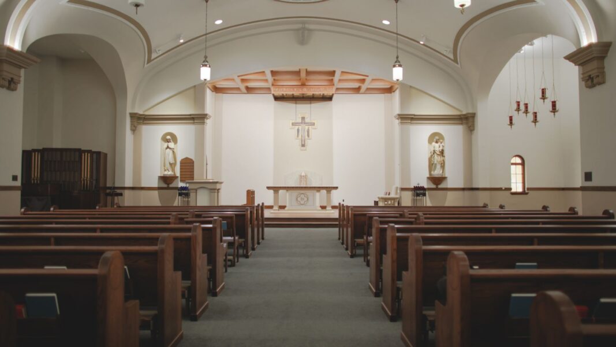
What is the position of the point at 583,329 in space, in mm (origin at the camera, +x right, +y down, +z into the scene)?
(765, 433, 1174)

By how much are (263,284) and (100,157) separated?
833 centimetres

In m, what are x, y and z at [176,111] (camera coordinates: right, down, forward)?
(-3.82, -1.81, 12.33)

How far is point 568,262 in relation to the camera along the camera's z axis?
278 cm

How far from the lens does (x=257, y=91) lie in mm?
14906

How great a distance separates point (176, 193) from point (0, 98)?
590 centimetres

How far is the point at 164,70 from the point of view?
1195cm

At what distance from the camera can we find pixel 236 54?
11.8 metres

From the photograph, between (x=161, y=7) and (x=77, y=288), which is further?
(x=161, y=7)

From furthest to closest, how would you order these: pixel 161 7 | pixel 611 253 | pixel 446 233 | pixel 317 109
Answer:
pixel 317 109
pixel 161 7
pixel 446 233
pixel 611 253

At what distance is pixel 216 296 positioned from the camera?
4199 millimetres

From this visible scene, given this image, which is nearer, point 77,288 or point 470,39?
point 77,288

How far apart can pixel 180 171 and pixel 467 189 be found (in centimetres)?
823

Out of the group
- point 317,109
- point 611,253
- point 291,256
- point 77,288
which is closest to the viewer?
point 77,288

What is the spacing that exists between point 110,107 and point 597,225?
1137 cm

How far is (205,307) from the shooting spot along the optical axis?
371cm

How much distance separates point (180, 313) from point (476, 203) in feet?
33.9

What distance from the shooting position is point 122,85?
440 inches

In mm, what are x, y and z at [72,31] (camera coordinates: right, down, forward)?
(-4707, -2832, 8461)

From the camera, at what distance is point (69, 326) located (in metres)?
2.02

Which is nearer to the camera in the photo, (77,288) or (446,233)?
(77,288)

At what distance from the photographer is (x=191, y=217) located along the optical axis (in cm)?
525

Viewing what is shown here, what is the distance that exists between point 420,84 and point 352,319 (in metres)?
9.86
